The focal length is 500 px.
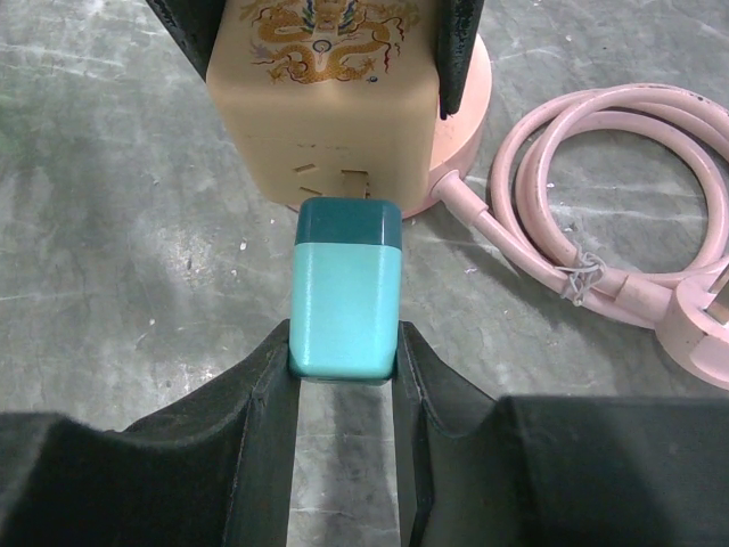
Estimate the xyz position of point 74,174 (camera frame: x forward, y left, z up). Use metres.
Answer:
(0.214, 0.126, 0.043)

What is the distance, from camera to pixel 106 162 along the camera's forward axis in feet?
0.706

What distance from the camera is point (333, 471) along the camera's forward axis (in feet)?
0.548

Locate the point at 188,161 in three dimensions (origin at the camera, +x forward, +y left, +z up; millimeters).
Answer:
(213, 76, 48)

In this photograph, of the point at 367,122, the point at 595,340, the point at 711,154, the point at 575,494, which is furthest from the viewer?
the point at 711,154

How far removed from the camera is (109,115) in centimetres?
22.4

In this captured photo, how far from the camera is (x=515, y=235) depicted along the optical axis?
18.3 centimetres

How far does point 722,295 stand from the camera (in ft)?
0.463

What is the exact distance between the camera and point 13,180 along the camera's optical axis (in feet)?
0.704

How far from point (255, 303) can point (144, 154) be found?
0.288ft

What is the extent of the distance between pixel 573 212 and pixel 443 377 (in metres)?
0.127

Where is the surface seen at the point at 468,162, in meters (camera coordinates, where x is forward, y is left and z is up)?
(0.192, -0.041, 0.043)

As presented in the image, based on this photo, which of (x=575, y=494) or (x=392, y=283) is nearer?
(x=575, y=494)

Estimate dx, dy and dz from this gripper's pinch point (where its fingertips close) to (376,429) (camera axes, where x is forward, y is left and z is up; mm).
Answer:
(22, -8, -36)

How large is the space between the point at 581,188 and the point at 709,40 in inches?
4.00

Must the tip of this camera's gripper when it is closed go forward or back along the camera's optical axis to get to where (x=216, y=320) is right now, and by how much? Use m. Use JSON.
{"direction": "forward", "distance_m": 0.038}

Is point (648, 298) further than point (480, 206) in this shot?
No

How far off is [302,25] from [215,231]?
0.337 ft

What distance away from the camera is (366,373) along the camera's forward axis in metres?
0.114

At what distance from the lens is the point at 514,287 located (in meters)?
0.186

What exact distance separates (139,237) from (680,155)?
0.223 m

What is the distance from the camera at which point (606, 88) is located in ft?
0.653

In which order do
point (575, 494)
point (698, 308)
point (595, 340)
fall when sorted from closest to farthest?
1. point (575, 494)
2. point (698, 308)
3. point (595, 340)

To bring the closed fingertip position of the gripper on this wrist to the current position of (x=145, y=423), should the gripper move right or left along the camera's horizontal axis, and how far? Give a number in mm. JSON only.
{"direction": "left", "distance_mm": 31}

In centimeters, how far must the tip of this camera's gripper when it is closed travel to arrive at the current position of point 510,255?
6.7

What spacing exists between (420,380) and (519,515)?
0.063 meters

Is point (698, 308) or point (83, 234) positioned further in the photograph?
point (83, 234)
